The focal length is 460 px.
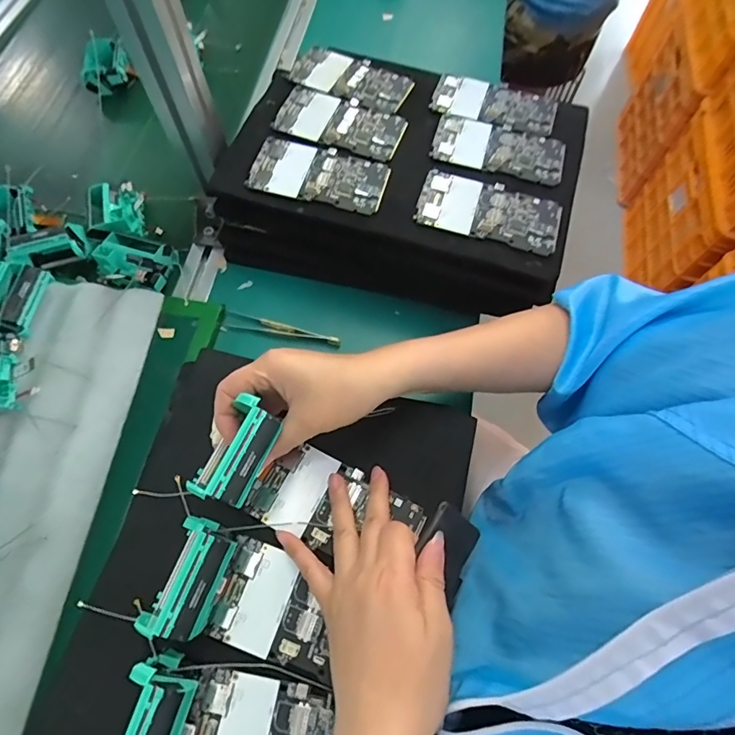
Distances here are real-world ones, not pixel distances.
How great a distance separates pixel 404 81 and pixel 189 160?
0.240 meters

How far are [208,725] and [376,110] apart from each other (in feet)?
1.765

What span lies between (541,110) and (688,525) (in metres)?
0.429

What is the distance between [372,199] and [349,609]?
1.112 feet

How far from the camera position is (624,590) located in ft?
0.750

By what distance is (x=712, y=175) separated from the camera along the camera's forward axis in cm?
91.8

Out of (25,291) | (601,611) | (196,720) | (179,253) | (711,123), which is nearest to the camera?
(601,611)

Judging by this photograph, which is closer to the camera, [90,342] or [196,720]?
[196,720]

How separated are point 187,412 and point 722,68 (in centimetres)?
123.3

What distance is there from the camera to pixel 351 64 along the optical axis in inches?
19.40

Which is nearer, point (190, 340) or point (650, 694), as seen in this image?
point (650, 694)

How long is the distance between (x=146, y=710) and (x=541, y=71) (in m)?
1.236

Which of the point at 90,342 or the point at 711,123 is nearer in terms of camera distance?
the point at 90,342

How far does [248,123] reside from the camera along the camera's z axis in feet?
1.516

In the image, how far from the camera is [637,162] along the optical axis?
1.236m

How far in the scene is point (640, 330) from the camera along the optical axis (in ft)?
1.014

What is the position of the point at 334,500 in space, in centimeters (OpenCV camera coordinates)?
(-2.4, 9.9, 33.9)

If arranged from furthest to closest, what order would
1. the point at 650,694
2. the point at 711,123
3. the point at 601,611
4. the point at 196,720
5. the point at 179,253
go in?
1. the point at 711,123
2. the point at 179,253
3. the point at 196,720
4. the point at 601,611
5. the point at 650,694

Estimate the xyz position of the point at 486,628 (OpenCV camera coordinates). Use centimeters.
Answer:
(7.9, 17.2, 30.0)

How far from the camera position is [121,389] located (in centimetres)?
43.3

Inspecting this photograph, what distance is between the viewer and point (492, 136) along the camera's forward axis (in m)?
0.461

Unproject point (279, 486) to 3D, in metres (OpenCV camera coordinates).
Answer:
(-0.068, 0.091, 0.351)

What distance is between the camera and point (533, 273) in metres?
0.401
